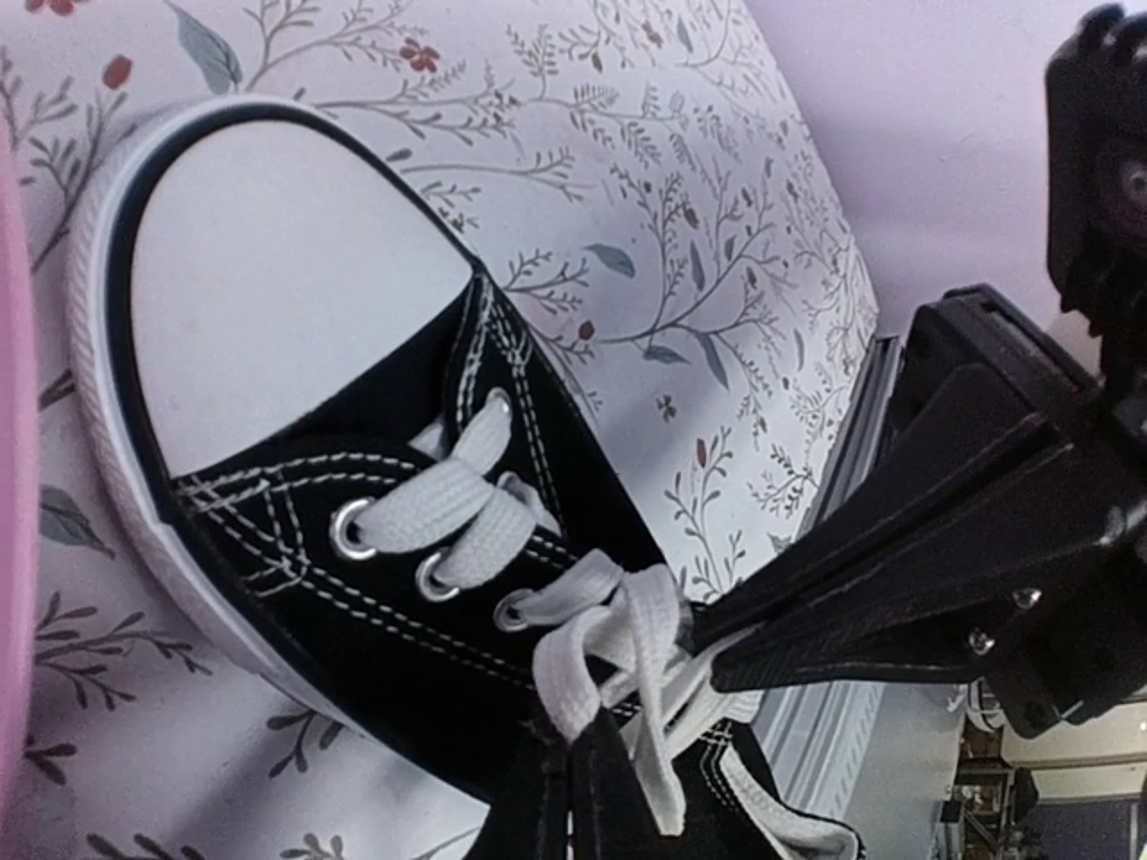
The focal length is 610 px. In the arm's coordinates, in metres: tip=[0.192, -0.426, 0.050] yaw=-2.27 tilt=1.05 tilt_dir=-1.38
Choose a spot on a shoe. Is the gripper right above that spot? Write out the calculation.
Shoe: at (352, 466)
Going straight down, the gripper lands at: (570, 730)
Offset right in the picture ≈ -0.039 m
Offset up in the picture ≈ 0.040 m
Picture right, in the arm's axes = (cos(yaw), sin(yaw)) = (cos(-2.27), sin(-2.27)) = (-0.644, -0.765)
Picture up, in the arm's axes = (-sin(yaw), cos(yaw)) = (0.765, -0.644)
Move = offset right × picture right + offset up × picture up = -0.039 × (-0.644, -0.765) + 0.040 × (0.765, -0.644) = (0.056, 0.004) m
Goal = tip + move = (0.192, -0.426) + (0.056, 0.004) = (0.248, -0.422) m
Length of the move = √(0.056² + 0.004²) = 0.056 m
Lined up (within 0.02 m)? 0.056 ≥ 0.02, so no
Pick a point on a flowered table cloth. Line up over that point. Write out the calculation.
Flowered table cloth: at (615, 147)
Going straight down, the gripper lands at: (570, 730)
Offset right in the picture ≈ 0.070 m
Offset up in the picture ≈ 0.191 m
Picture right, in the arm's axes = (cos(yaw), sin(yaw)) = (cos(-2.27), sin(-2.27)) = (-0.644, -0.765)
Picture up, in the arm's axes = (-sin(yaw), cos(yaw)) = (0.765, -0.644)
Move = offset right × picture right + offset up × picture up = 0.070 × (-0.644, -0.765) + 0.191 × (0.765, -0.644) = (0.101, -0.177) m
Goal = tip + move = (0.192, -0.426) + (0.101, -0.177) = (0.293, -0.603) m
Length of the move = √(0.101² + (-0.177)²) = 0.204 m
Lined up before the move (within 0.02 m)? 0.204 ≥ 0.02, so no
